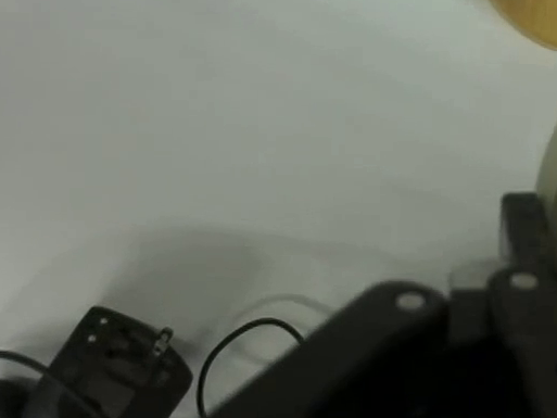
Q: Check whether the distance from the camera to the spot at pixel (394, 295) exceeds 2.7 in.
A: yes
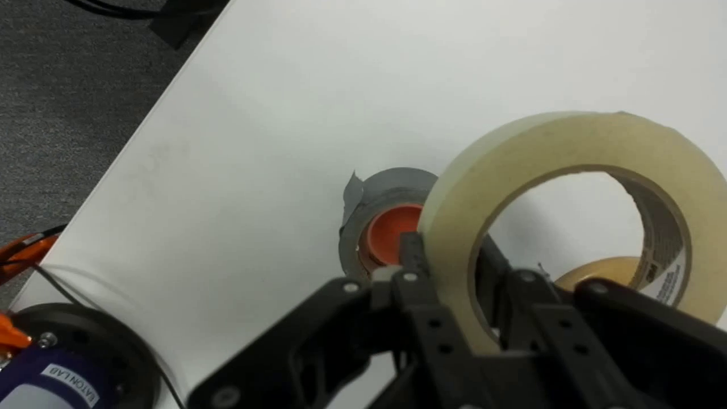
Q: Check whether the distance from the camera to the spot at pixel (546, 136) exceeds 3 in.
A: yes
